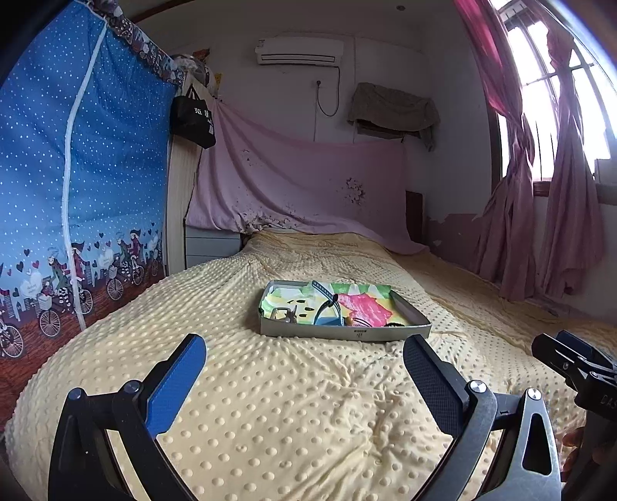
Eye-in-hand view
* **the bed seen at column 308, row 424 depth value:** 0.23 m
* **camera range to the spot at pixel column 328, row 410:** 0.26 m
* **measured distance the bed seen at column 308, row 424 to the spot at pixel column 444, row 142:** 2.10 m
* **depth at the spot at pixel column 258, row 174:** 1.72 m
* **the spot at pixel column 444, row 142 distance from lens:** 1.50 m
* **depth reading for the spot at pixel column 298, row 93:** 1.71 m
